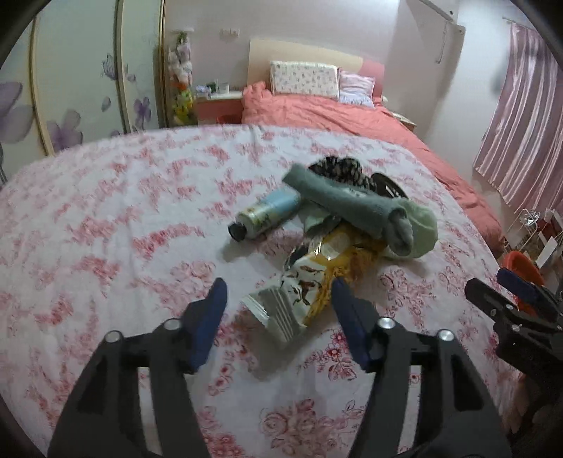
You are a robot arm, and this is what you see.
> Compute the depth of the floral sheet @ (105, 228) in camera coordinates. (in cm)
16.7 centimetres
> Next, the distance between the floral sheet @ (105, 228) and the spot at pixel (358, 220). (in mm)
237 millimetres
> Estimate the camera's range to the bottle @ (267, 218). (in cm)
18.0 centimetres
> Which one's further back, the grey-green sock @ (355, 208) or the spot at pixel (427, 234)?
the spot at pixel (427, 234)
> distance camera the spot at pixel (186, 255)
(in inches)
6.4 inches
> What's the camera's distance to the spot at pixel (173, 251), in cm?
16.3 centimetres
